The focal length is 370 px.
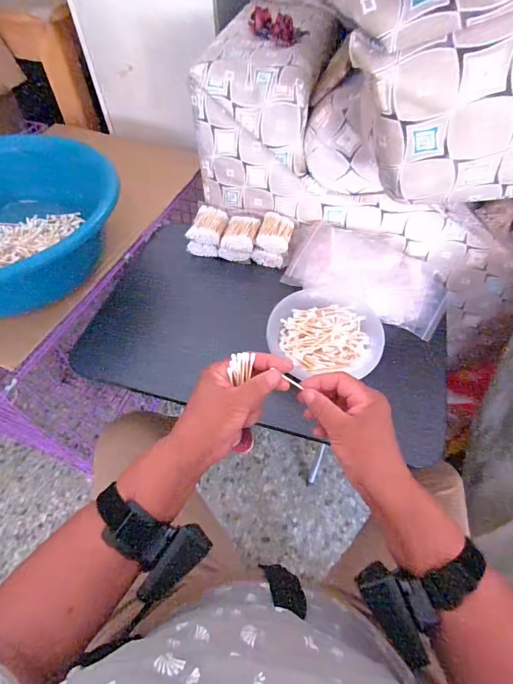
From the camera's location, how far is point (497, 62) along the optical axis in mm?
345

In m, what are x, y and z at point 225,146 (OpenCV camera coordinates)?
(-0.051, -0.325, 0.622)

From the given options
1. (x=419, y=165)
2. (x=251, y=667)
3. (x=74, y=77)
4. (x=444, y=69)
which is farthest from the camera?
(x=74, y=77)

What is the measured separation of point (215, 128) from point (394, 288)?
394mm

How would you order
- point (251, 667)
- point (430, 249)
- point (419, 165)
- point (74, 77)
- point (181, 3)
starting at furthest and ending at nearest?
1. point (74, 77)
2. point (181, 3)
3. point (430, 249)
4. point (419, 165)
5. point (251, 667)

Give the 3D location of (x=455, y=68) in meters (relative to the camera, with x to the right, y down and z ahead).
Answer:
(0.191, -0.261, 0.357)

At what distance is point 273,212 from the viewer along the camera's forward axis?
0.698 m

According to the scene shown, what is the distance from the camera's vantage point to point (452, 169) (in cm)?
43.0

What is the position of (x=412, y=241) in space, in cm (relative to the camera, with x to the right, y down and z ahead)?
(28.5, -18.4, 68.3)

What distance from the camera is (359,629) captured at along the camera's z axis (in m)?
0.323

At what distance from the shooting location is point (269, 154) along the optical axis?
2.007 ft

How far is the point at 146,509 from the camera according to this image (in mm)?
333

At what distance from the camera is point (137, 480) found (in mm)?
340

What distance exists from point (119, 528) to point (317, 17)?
845mm

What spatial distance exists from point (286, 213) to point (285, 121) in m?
0.164

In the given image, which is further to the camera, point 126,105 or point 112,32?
point 126,105

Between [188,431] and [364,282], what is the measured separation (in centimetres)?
42.5

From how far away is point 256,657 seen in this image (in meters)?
0.245

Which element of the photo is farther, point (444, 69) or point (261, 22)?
point (261, 22)

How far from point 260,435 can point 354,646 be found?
0.735 meters

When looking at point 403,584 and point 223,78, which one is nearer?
point 403,584

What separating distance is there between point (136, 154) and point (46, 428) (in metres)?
0.784

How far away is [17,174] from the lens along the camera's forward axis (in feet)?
2.228
